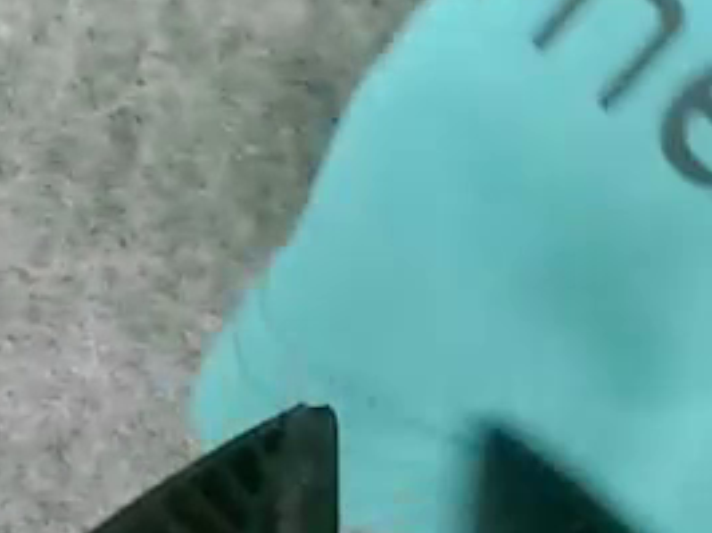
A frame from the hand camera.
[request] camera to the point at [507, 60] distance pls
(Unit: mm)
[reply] 126 millimetres
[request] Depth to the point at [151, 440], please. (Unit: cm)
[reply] 19.5 centimetres
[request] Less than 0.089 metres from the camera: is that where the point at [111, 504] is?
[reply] no
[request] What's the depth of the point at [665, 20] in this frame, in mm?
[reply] 118 millimetres
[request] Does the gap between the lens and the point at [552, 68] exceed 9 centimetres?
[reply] yes
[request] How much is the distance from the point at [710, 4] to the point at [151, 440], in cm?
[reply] 11.7 centimetres
